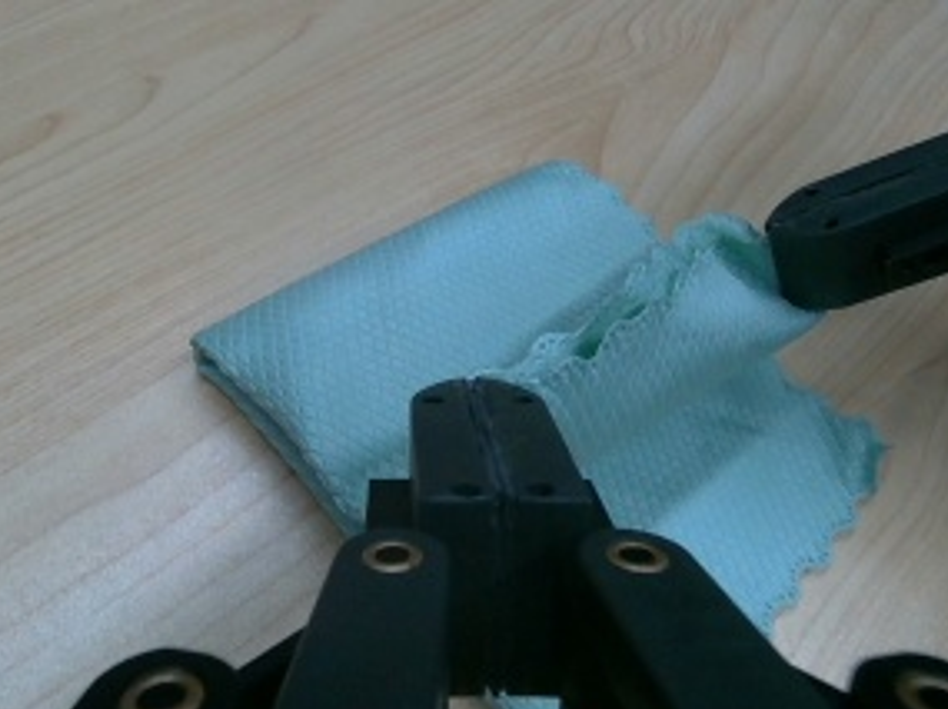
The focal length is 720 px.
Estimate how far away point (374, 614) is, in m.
0.064
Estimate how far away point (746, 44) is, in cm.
29.2
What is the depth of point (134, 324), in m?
0.176
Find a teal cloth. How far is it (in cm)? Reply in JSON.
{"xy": [533, 291], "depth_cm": 18.8}
